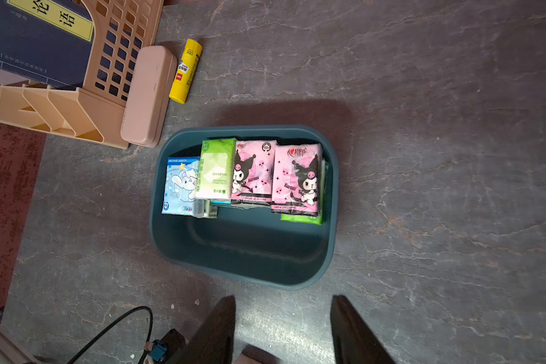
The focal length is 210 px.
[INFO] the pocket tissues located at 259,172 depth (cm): 25
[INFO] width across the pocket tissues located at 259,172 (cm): 5
